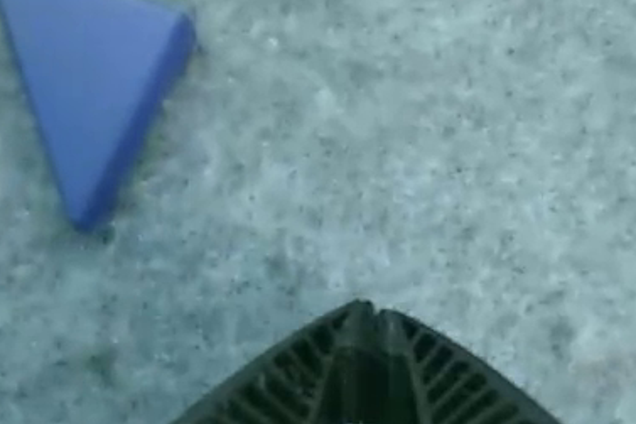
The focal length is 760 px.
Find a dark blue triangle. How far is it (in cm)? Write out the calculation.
Location: (86, 95)
Endpoints: (26, 90), (194, 34)
Span in pixels = √((194 − 26)² + (90 − 34)²) = 177 px
Actual span ≈ 3.3 cm
Distance from the camera = focal length × actual span ÷ span in pixels = 760 × 3.3 ÷ 177 = 14.2 cm
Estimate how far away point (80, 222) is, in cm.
14.2
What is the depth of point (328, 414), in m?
0.10
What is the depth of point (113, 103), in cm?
14.6
